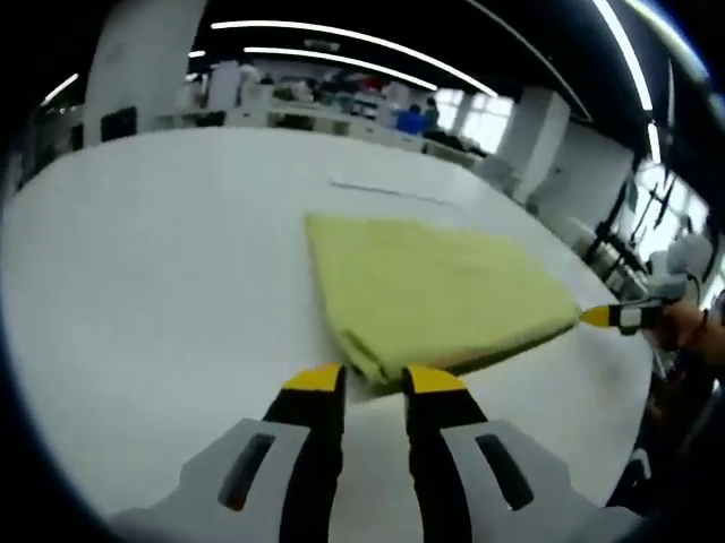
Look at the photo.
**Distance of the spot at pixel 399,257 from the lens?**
Around 25 centimetres.

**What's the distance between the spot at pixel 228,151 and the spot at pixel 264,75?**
Approximately 593 centimetres.

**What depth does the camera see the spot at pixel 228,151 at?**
The camera is 45 centimetres from the spot at pixel 228,151.

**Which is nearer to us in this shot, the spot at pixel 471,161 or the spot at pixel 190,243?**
Closer: the spot at pixel 190,243

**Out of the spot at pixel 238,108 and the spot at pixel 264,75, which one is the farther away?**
My answer is the spot at pixel 264,75.

